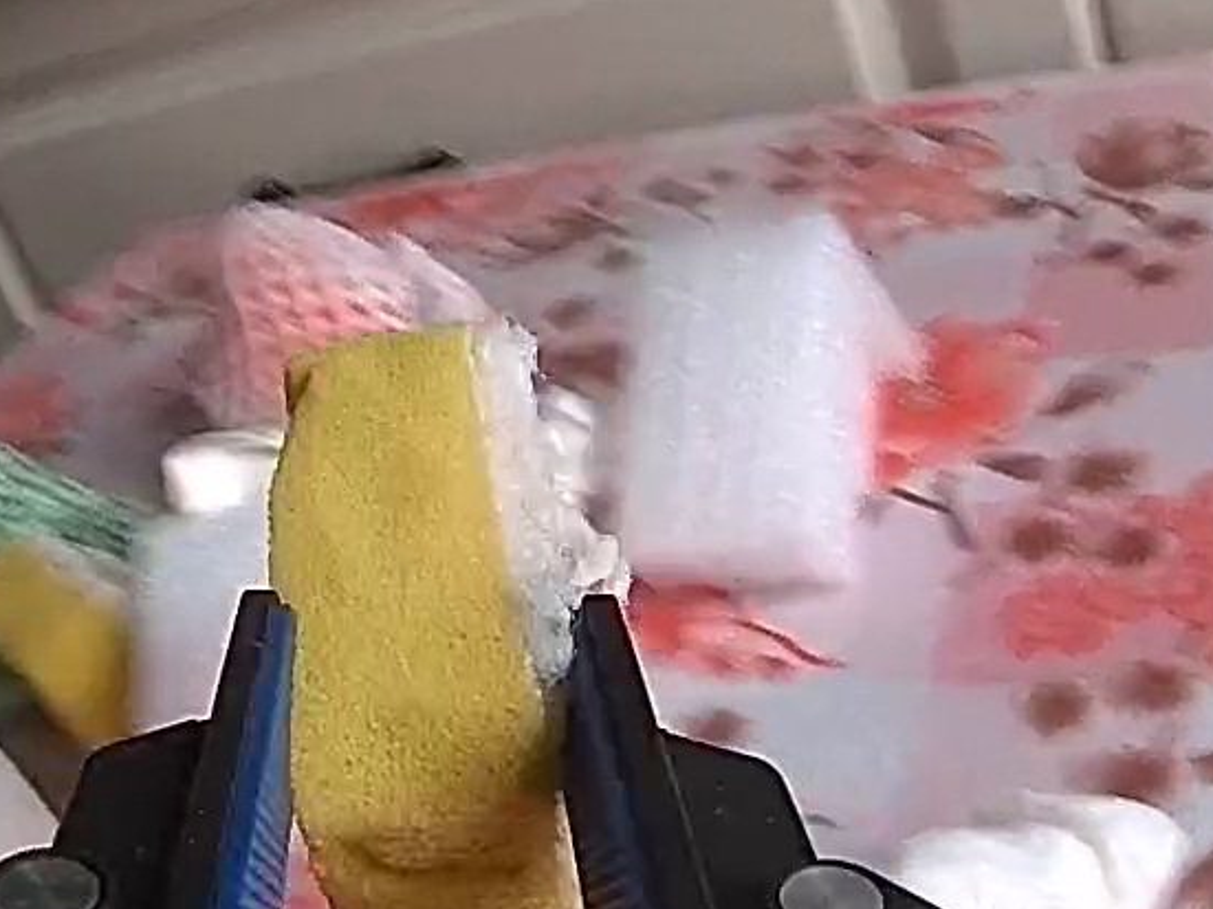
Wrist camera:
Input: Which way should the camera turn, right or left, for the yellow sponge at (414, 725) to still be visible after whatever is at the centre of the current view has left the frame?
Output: left
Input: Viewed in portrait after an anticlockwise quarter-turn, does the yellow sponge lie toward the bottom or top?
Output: bottom
